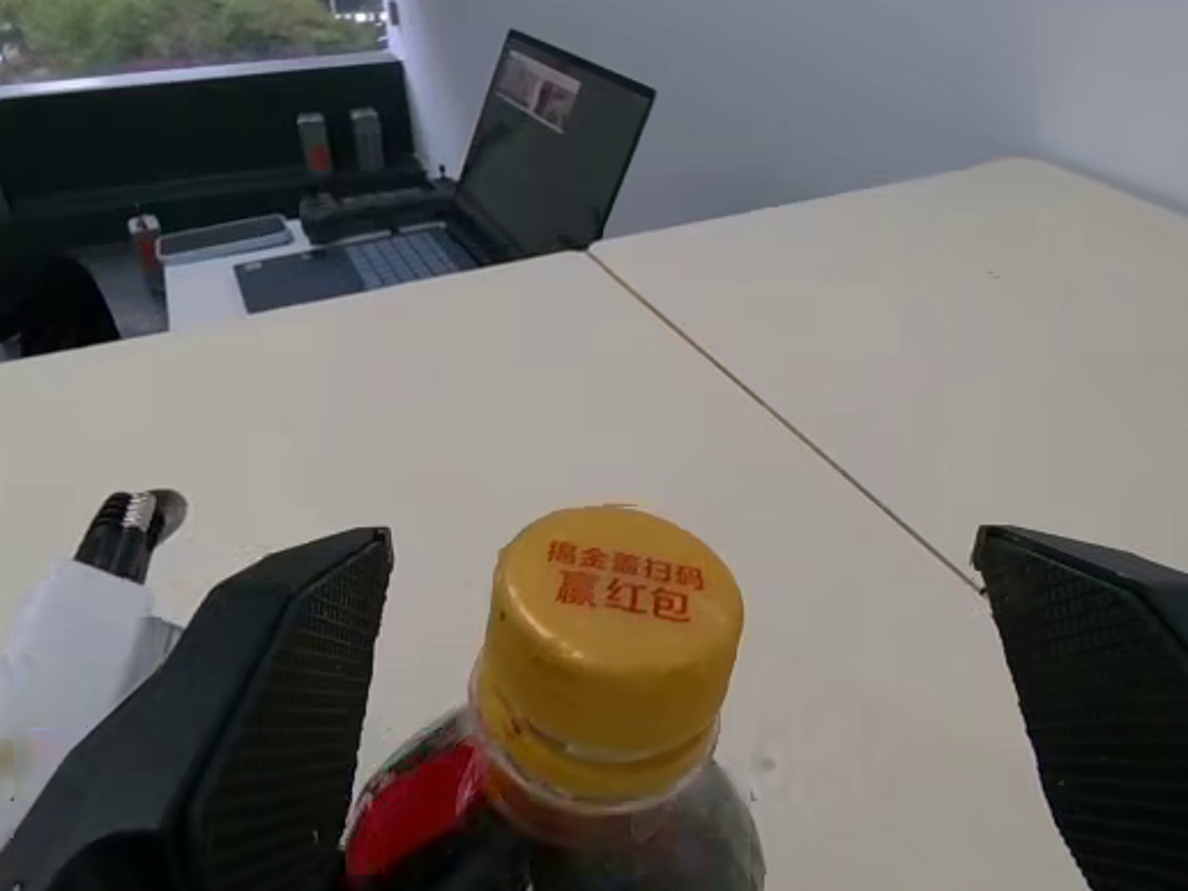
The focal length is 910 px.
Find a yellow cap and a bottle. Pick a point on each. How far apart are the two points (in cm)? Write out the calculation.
Yellow cap: pixel (615, 608), depth ≈ 8.9 cm
Bottle: pixel (553, 862), depth ≈ 10.1 cm
Difference in the image plane ≈ 3.1 cm
Depth difference = 10.1 - 8.9 = 1.2 cm
Straight-line distance = √(difference in the image plane² + depth difference²) = √(3.1² + 1.2²) = 3.3 cm
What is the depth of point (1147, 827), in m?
0.07
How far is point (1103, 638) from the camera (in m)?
0.08
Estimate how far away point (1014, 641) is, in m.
0.10
